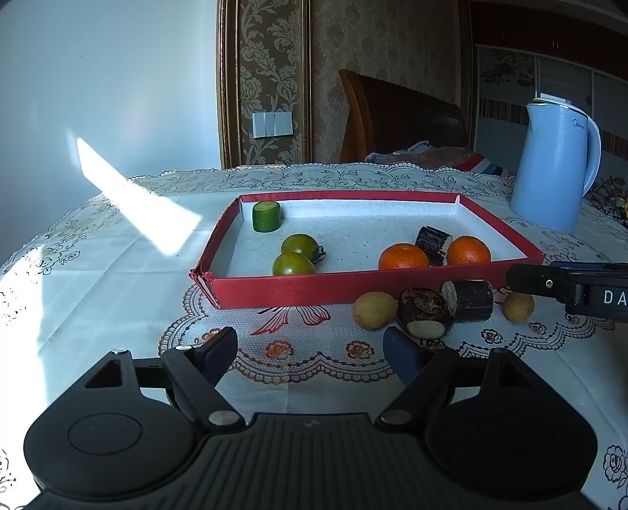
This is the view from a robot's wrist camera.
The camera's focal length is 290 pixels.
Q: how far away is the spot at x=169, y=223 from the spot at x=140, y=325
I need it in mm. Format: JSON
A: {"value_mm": 211}
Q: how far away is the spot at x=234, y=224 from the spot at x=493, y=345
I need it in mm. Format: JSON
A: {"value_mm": 284}
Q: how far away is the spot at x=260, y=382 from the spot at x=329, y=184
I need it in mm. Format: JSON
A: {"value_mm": 430}
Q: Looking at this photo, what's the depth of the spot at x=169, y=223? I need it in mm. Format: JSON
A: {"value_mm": 368}
